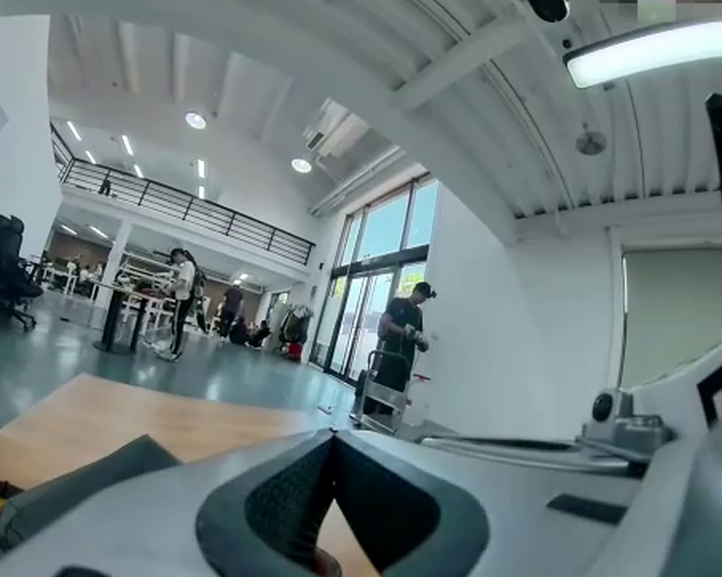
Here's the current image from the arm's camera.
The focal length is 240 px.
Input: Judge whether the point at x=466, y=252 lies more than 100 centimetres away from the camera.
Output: yes
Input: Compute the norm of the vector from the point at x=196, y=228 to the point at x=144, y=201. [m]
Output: about 1.760 metres
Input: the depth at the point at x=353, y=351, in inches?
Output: about 185.7 inches
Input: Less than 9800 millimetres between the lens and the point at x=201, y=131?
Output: yes
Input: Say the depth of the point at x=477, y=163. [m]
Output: about 1.965 metres
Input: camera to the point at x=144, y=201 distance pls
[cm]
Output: about 471.6 centimetres
